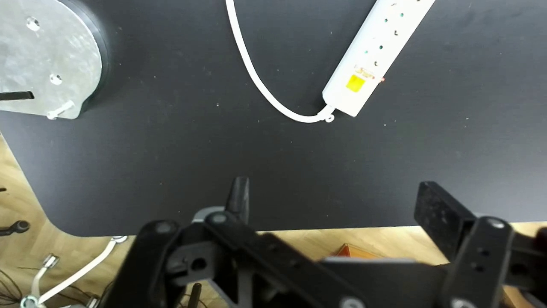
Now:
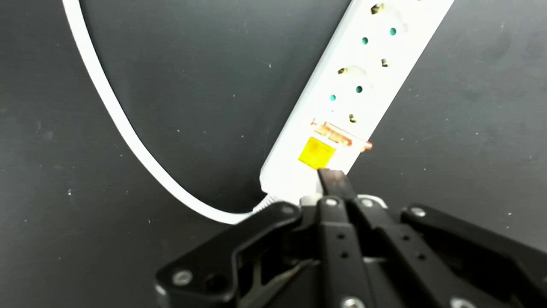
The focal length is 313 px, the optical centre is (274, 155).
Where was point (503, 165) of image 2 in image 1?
[465, 89]
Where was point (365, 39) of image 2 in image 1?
[386, 19]
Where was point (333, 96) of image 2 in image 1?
[366, 51]
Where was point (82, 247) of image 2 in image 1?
[222, 135]
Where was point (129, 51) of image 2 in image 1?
[255, 26]
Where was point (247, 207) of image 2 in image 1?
[315, 112]
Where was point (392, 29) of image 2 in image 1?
[401, 13]
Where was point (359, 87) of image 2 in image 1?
[381, 46]
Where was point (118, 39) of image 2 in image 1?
[250, 20]
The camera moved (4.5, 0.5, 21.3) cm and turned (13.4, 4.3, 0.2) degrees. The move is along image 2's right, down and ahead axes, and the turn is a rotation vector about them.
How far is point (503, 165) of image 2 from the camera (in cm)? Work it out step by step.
Match in image 1: (465, 89)
Lens distortion: small
Without the rotation = (465, 89) rotated by (-13.4, -4.3, -0.2) degrees = (430, 164)
Parallax in x = 430 - 503 = -73 px
Pixels from centre = 430 - 274 = 156 px
Depth = (focal length × move right - pixels from centre × move ahead) / parallax = (313 × 4.5 - 156 × 21.3) / (-73) = (1408.5 - 3322.8) / (-73) = -1914.3 / (-73) = 26.2 cm
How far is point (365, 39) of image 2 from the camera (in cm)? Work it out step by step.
Match in image 1: (386, 19)
Lens distortion: small
Without the rotation = (386, 19) rotated by (-13.4, -4.3, -0.2) degrees = (353, 101)
Parallax in y = 101 - 39 = 62 px
Pixels from centre = 101 - 155 = -54 px
Depth = (focal length × move down - pixels from centre × move ahead) / parallax = (313 × 0.5 - (-54) × 21.3) / 62 = (156.5 - (-1150.2)) / 62 = 1306.7 / 62 = 21.1 cm
